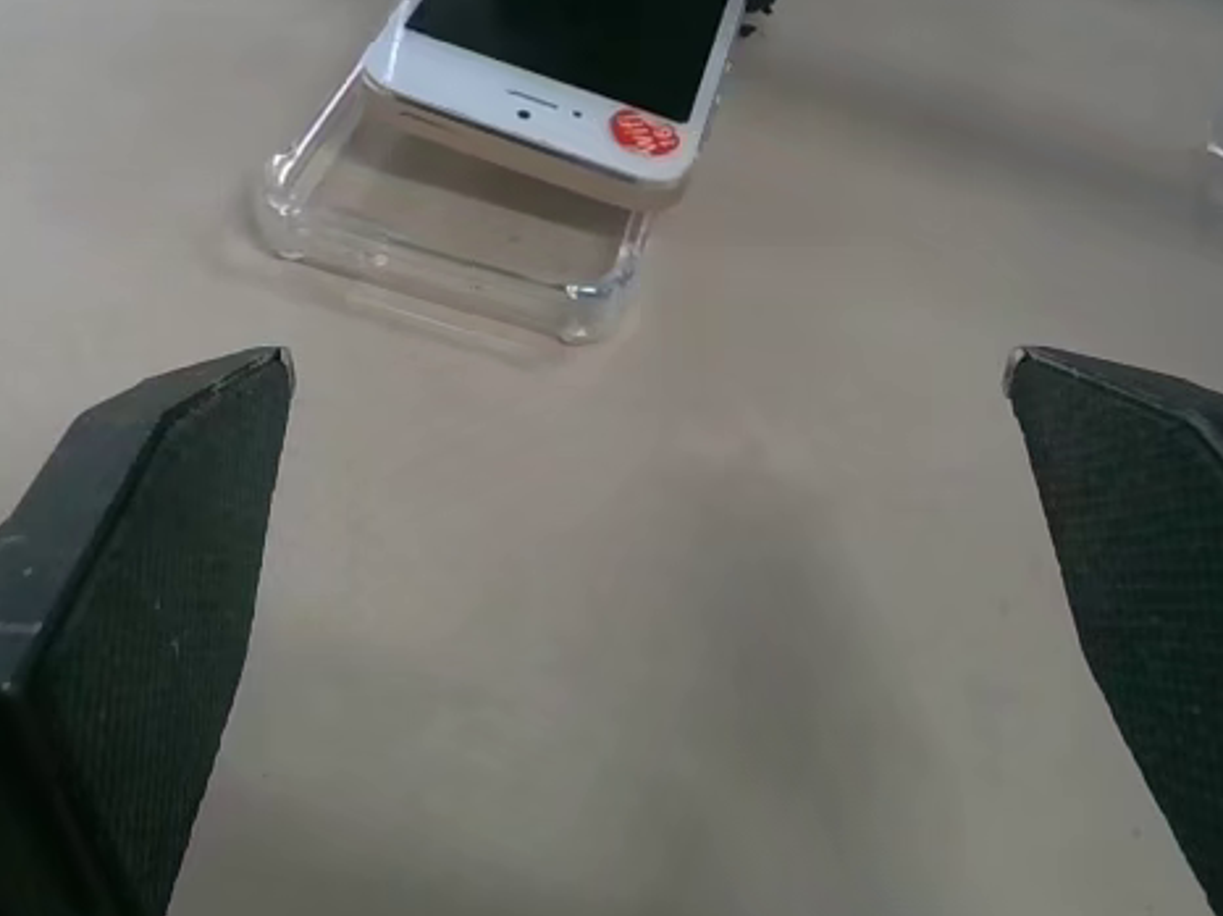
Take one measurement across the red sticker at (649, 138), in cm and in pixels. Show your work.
Actual size ≈ 1.1 cm
Edges: (608, 122), (677, 149)
Apparent size = √((677 − 608)² + (149 − 122)²) = 74 px
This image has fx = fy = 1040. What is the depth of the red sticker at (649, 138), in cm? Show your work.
Distance = focal length × actual size ÷ apparent size = 1040 × 1.1 ÷ 74 = 15.5 cm
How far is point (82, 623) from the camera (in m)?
0.06
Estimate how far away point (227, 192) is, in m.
0.15
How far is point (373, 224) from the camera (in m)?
0.16
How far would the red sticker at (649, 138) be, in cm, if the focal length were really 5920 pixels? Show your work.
Distance = focal length × actual size ÷ apparent size = 5920 × 1.1 ÷ 74 = 88.0 cm
